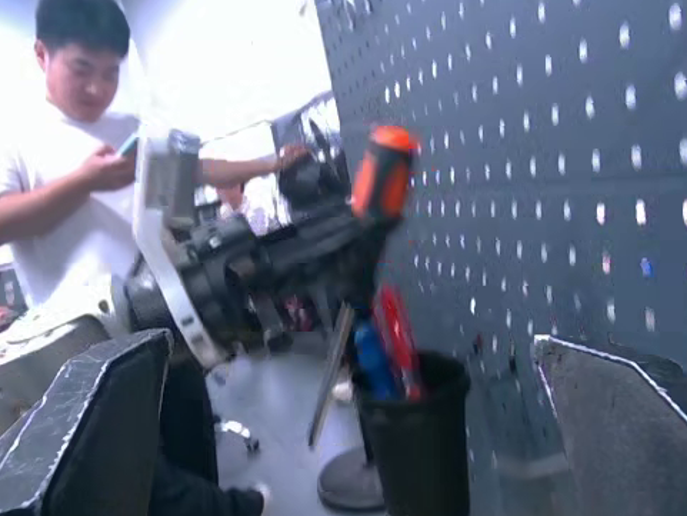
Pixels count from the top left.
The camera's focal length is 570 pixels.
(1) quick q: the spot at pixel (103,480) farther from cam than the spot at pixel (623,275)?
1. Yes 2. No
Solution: 2
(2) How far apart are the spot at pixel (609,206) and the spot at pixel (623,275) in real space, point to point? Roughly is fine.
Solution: 3 cm.
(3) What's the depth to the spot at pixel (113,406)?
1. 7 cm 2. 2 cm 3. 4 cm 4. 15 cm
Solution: 1
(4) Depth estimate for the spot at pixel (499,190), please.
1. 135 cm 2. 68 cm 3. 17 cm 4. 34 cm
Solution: 4
